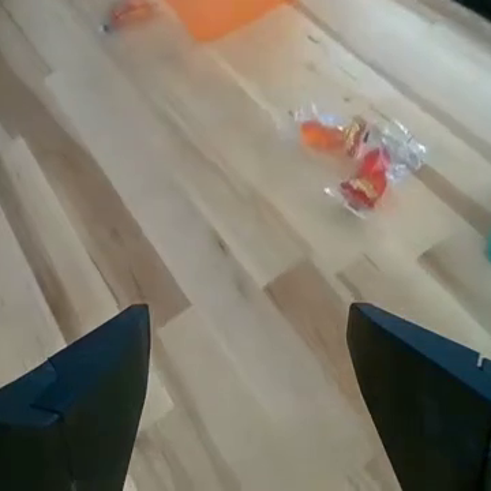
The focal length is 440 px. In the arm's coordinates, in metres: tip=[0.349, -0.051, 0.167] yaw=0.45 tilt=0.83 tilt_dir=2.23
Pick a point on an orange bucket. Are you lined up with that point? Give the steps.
Orange bucket: pixel (209, 19)
Spot straight below the gripper: (298, 403)
Gap right in the picture ≈ -0.054 m
Gap up in the picture ≈ 0.330 m
Picture right, in the arm's axes = (cos(yaw), sin(yaw)) = (cos(0.45), sin(0.45)) = (0.900, 0.435)
Picture up, in the arm's axes = (-sin(yaw), cos(yaw)) = (-0.435, 0.900)
Move = gap right × picture right + gap up × picture up = -0.054 × (0.900, 0.435) + 0.330 × (-0.435, 0.900) = (-0.192, 0.274) m
Target = tip + move = (0.349, -0.051) + (-0.192, 0.274) = (0.157, 0.223) m
Length of the move = √((-0.192)² + 0.274²) = 0.335 m
Lined up (within 0.02 m)? 0.335 ≥ 0.02, so no
